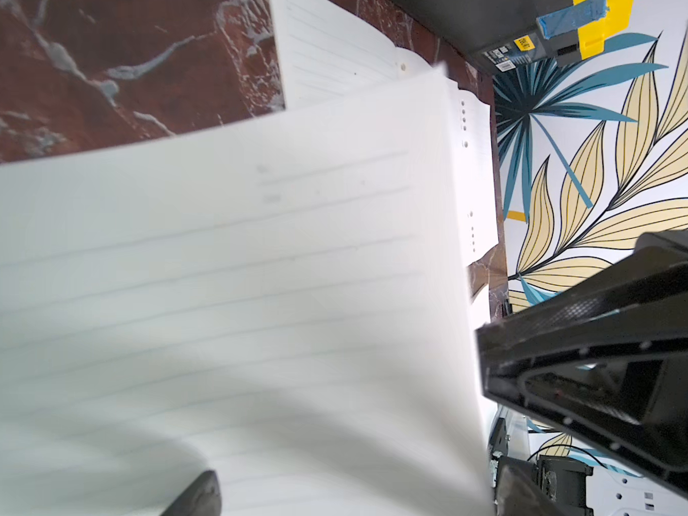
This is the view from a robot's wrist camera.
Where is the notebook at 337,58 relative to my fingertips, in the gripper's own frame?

left: 0.014 meters / up: 0.115 meters / forward: 0.217 meters

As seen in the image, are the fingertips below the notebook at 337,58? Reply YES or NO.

YES

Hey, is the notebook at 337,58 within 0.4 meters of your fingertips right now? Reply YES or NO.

YES

